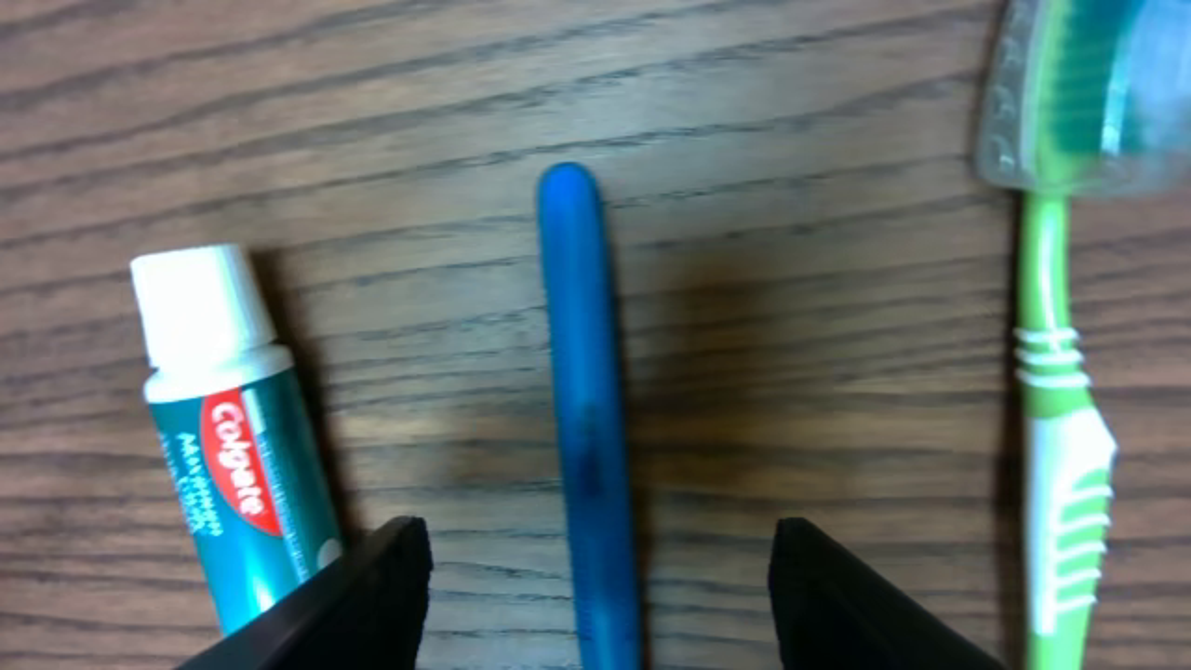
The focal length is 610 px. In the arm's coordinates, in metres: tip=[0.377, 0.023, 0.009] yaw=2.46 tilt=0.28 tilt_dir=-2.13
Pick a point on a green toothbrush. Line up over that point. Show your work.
Green toothbrush: at (1052, 373)
Spot straight below the gripper: (590, 535)
Error right in the image ≈ 0.074 m
Error up in the image ≈ 0.028 m
Image right, in the arm's axes = (cos(yaw), sin(yaw)) = (cos(2.46), sin(2.46)) = (-0.777, 0.630)
Image up, in the arm's axes = (-sin(yaw), cos(yaw)) = (-0.630, -0.777)
Move = error right × image right + error up × image up = 0.074 × (-0.777, 0.630) + 0.028 × (-0.630, -0.777) = (-0.075, 0.025) m
New position = tip + move = (0.377, 0.023) + (-0.075, 0.025) = (0.302, 0.048) m
Distance to move = √((-0.075)² + 0.025²) = 0.079 m
Lined up before moving (within 0.02 m)? 0.079 ≥ 0.02, so no
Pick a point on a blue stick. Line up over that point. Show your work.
Blue stick: at (581, 373)
Spot straight below the gripper: (590, 535)
Error right in the image ≈ -0.001 m
Error up in the image ≈ 0.028 m
Image right, in the arm's axes = (cos(yaw), sin(yaw)) = (cos(2.46), sin(2.46)) = (-0.777, 0.630)
Image up, in the arm's axes = (-sin(yaw), cos(yaw)) = (-0.630, -0.777)
Move = error right × image right + error up × image up = -0.001 × (-0.777, 0.630) + 0.028 × (-0.630, -0.777) = (-0.017, -0.022) m
New position = tip + move = (0.377, 0.023) + (-0.017, -0.022) = (0.360, 0.001) m
Distance to move = √((-0.017)² + (-0.022)²) = 0.028 m
Lined up before moving (within 0.02 m)? 0.028 ≥ 0.02, so no
